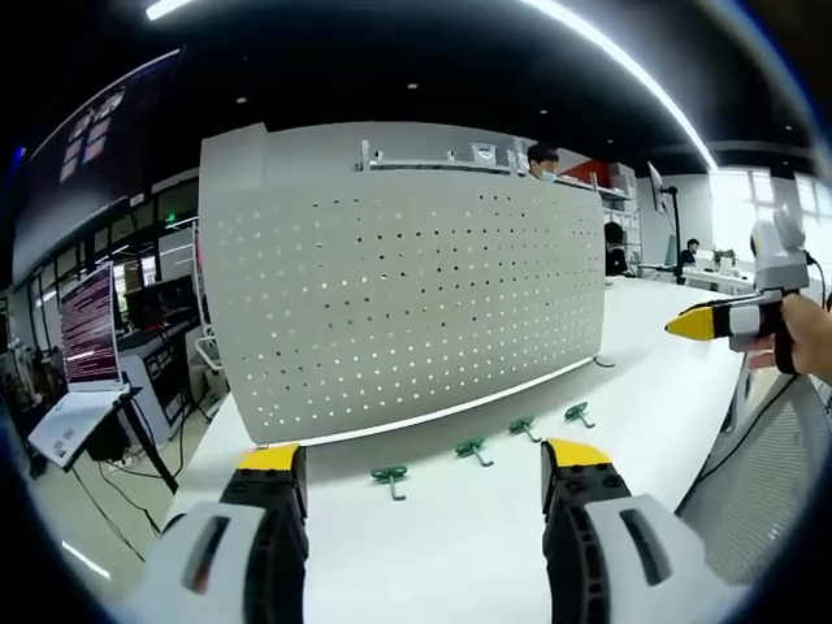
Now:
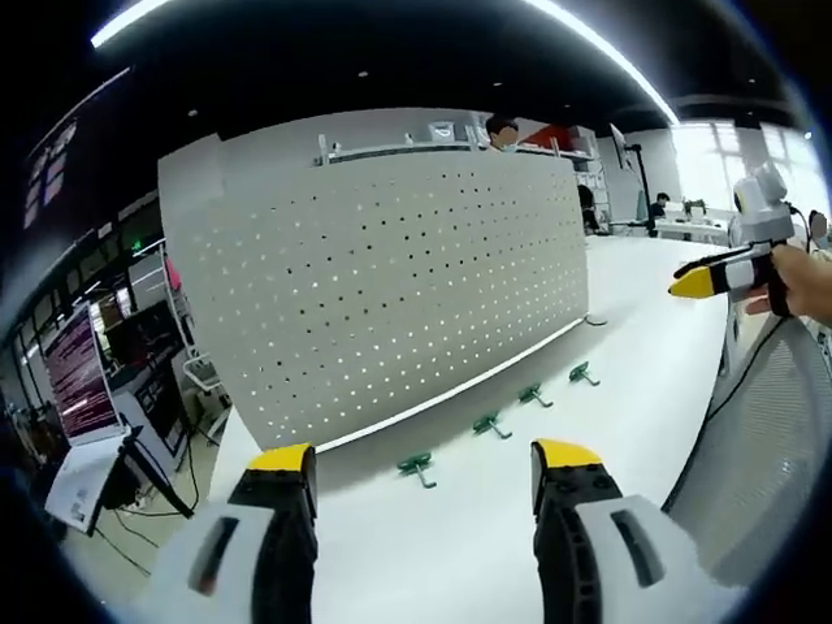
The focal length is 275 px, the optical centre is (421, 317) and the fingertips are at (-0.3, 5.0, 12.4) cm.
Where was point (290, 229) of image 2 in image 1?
[312, 229]
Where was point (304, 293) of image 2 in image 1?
[314, 291]
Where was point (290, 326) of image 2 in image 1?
[295, 321]
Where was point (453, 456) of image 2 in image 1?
[430, 474]
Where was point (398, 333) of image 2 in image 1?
[399, 345]
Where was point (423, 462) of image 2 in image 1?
[398, 475]
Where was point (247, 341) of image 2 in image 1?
[251, 328]
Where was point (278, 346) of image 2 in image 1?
[280, 338]
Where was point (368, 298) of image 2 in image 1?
[378, 305]
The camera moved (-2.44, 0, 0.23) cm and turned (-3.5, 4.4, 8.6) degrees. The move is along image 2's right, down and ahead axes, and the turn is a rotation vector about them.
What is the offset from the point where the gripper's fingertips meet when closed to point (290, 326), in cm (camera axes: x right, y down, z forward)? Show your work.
Match in image 1: (295, 321)
Lens distortion: small
With the camera's turn undone = (295, 321) rotated by (3.5, -4.4, -8.6) degrees = (270, 325)
Shift in x = 270 - 290 = -20 px
Pixels from centre = 270 - 421 = -151 px
Depth = (focal length * move right - pixels from centre * move ahead) / shift = (275 * (-2.44) - (-151) * 0.23) / (-20) = (-671 - (-34.73)) / (-20) = -636.27 / (-20) = 31.8 cm
Right of the camera: about -16.5 cm
Down from the camera: about 1.1 cm
From the fingertips = (right, down, depth) - fingertips = (-16.5, 1.1, 31.8) - (-0.3, 5.0, 12.4) = (-16.2, -3.9, 19.4) cm
Is that point where the fingertips would close? no
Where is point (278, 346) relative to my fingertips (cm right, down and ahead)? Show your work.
Match in image 1: (280, 338)
Lens distortion: small
With the camera's turn undone = (280, 338) rotated by (3.5, -4.4, -8.6) degrees = (257, 345)
Shift in x = 257 - 278 = -21 px
Pixels from centre = 257 - 421 = -164 px
Depth = (focal length * move right - pixels from centre * move ahead) / shift = (275 * (-2.44) - (-164) * 0.23) / (-21) = (-671 - (-37.72)) / (-21) = -633.28 / (-21) = 30.2 cm
Right of the camera: about -17.4 cm
Down from the camera: about 3.5 cm
From the fingertips = (right, down, depth) - fingertips = (-17.4, 3.5, 30.2) - (-0.3, 5.0, 12.4) = (-17.1, -1.5, 17.8) cm
Is that point where the fingertips would close? no
